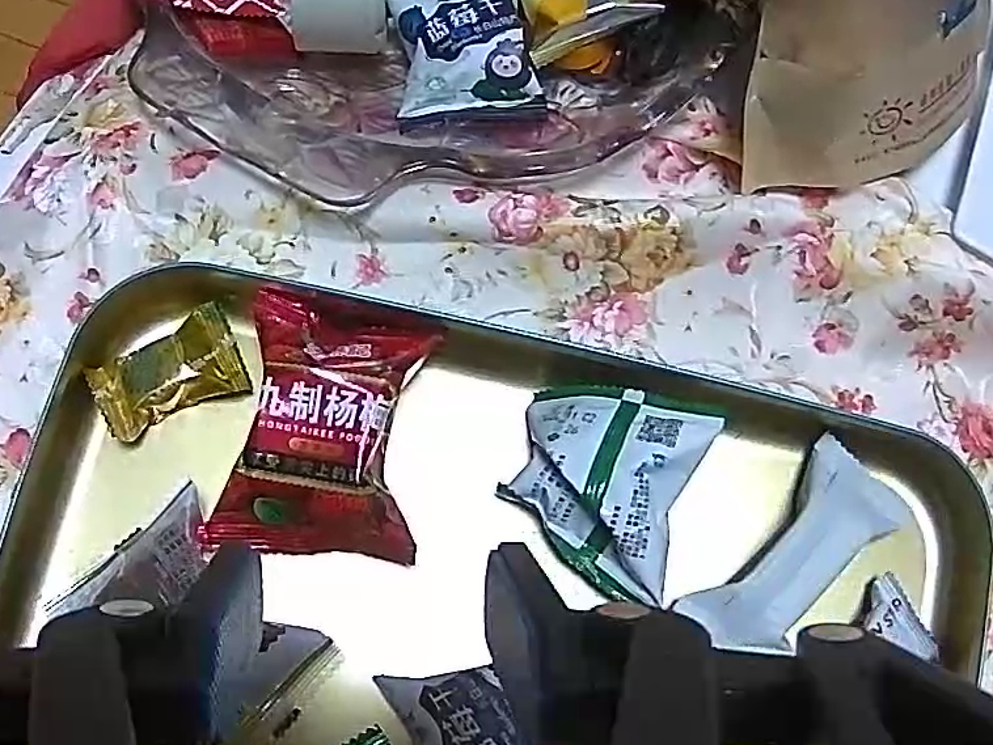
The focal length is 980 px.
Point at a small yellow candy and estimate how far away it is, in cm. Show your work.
Position in the image: (168, 385)
Opposite edges: (95, 406), (240, 344)
Size in pixels = √((240 − 95)² + (406 − 344)²) = 158 px
Physical size ≈ 5.4 cm
Depth = focal length × physical size / size in pixels = 980 × 5.4 / 158 = 33.5 cm
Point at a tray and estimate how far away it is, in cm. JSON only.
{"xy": [974, 533], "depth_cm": 28.5}
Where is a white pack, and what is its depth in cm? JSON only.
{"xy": [801, 546], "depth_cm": 29.1}
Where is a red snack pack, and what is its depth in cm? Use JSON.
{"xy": [329, 441], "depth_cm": 29.7}
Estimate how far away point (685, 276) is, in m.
0.340
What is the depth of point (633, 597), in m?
0.295
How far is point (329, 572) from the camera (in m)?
0.314
